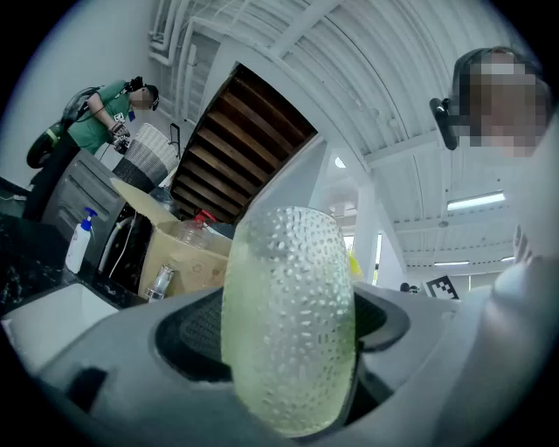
What's the distance from my viewpoint to pixel x=341, y=168?
(A) 8.24m (B) 0.83m (C) 1.79m (D) 3.84m
=> (C)
What's the distance from my viewpoint to pixel x=330, y=108?
(A) 0.61m (B) 1.23m
=> (B)
What's the distance from my viewpoint to pixel x=369, y=254?
(A) 1.38m (B) 2.30m (C) 3.82m (D) 6.36m
=> (A)
What's the distance from my viewpoint to pixel x=258, y=159?
(A) 6.73m (B) 1.80m (C) 13.01m (D) 3.48m
=> (B)
What's the distance from my viewpoint to pixel x=362, y=120?
(A) 1.28m (B) 0.82m
=> (A)
What's the distance from my viewpoint to pixel x=194, y=151?
(A) 0.46m (B) 0.69m (C) 1.57m (D) 1.04m
=> (C)
